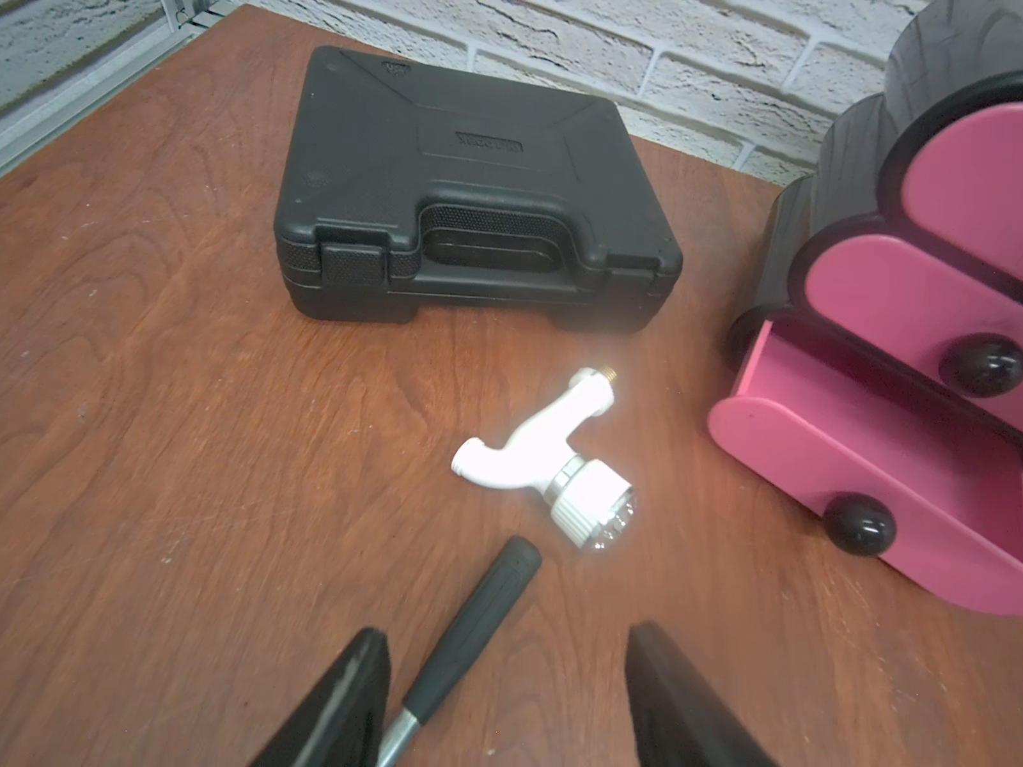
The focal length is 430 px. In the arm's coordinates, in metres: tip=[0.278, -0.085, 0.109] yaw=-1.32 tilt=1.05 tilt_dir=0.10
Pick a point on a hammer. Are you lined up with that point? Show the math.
Hammer: at (477, 617)
Going straight down, the gripper lands at: (455, 656)
Error right in the image ≈ 0.009 m
Error up in the image ≈ 0.013 m
Image right, in the arm's axes = (cos(yaw), sin(yaw)) = (cos(-1.32), sin(-1.32)) = (0.248, -0.969)
Image up, in the arm's axes = (-sin(yaw), cos(yaw)) = (0.969, 0.248)
Move = error right · image right + error up · image up = 0.009 · (0.248, -0.969) + 0.013 · (0.969, 0.248) = (0.015, -0.005) m
Goal = tip + move = (0.278, -0.085) + (0.015, -0.005) = (0.293, -0.090) m
Distance to move = √(0.015² + (-0.005)²) = 0.016 m
Lined up (within 0.02 m)? 0.016 < 0.02, so yes
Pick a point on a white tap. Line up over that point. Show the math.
White tap: at (545, 459)
Going straight down, the gripper lands at: (455, 656)
Error right in the image ≈ 0.038 m
Error up in the image ≈ 0.079 m
Image right, in the arm's axes = (cos(yaw), sin(yaw)) = (cos(-1.32), sin(-1.32)) = (0.248, -0.969)
Image up, in the arm's axes = (-sin(yaw), cos(yaw)) = (0.969, 0.248)
Move = error right · image right + error up · image up = 0.038 · (0.248, -0.969) + 0.079 · (0.969, 0.248) = (0.086, -0.017) m
Goal = tip + move = (0.278, -0.085) + (0.086, -0.017) = (0.364, -0.102) m
Distance to move = √(0.086² + (-0.017)²) = 0.088 m
Lined up before the move (within 0.02 m)? 0.088 ≥ 0.02, so no
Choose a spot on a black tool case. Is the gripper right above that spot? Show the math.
Black tool case: at (473, 179)
Going straight down, the gripper lands at: (455, 656)
Error right in the image ≈ -0.012 m (measured in the arm's xy plane; from this camera angle, the point appears right of the landing spot)
Error up in the image ≈ 0.225 m
Image right, in the arm's axes = (cos(yaw), sin(yaw)) = (cos(-1.32), sin(-1.32)) = (0.248, -0.969)
Image up, in the arm's axes = (-sin(yaw), cos(yaw)) = (0.969, 0.248)
Move = error right · image right + error up · image up = -0.012 · (0.248, -0.969) + 0.225 · (0.969, 0.248) = (0.215, 0.067) m
Goal = tip + move = (0.278, -0.085) + (0.215, 0.067) = (0.493, -0.018) m
Distance to move = √(0.215² + 0.067²) = 0.225 m
Lined up (within 0.02 m)? 0.225 ≥ 0.02, so no
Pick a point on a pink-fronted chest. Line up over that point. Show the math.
Pink-fronted chest: at (1003, 198)
Going straight down, the gripper lands at: (455, 656)
Error right in the image ≈ 0.201 m
Error up in the image ≈ 0.152 m
Image right, in the arm's axes = (cos(yaw), sin(yaw)) = (cos(-1.32), sin(-1.32)) = (0.248, -0.969)
Image up, in the arm's axes = (-sin(yaw), cos(yaw)) = (0.969, 0.248)
Move = error right · image right + error up · image up = 0.201 · (0.248, -0.969) + 0.152 · (0.969, 0.248) = (0.197, -0.157) m
Goal = tip + move = (0.278, -0.085) + (0.197, -0.157) = (0.475, -0.242) m
Distance to move = √(0.197² + (-0.157)²) = 0.252 m
Lined up before the move (within 0.02 m)? 0.252 ≥ 0.02, so no
